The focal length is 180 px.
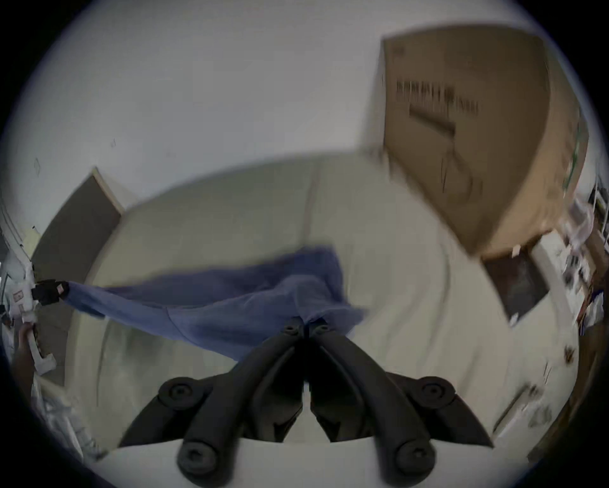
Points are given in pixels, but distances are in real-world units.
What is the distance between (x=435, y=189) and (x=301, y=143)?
0.521m

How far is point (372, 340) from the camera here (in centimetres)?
21.7

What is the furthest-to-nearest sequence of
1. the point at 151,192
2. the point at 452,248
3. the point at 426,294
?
the point at 151,192, the point at 452,248, the point at 426,294

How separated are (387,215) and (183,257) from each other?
48.6 centimetres

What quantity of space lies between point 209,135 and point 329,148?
0.493 m

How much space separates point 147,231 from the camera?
48.7cm

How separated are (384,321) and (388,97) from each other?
717 mm

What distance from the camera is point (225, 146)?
0.627 meters

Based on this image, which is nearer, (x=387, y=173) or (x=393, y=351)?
(x=393, y=351)

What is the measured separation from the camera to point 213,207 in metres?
0.487

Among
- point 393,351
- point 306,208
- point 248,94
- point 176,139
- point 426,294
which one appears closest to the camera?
point 393,351

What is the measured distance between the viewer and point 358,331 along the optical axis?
0.752 ft

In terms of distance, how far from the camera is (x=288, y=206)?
0.430 meters

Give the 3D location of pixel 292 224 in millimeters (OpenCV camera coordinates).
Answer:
(-25, -44, 388)

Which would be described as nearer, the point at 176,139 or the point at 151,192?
the point at 176,139

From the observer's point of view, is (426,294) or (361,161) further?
(361,161)

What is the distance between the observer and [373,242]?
0.327 m

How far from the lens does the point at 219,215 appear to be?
0.454m

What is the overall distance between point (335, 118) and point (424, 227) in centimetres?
52.5

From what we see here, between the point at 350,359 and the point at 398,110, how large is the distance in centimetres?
69.4

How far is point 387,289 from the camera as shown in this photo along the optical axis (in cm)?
26.3

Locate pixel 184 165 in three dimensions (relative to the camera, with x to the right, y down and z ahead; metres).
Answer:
(-0.551, -0.363, 0.658)

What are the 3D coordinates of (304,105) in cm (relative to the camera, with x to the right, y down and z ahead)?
(0.0, -50.9, 53.2)
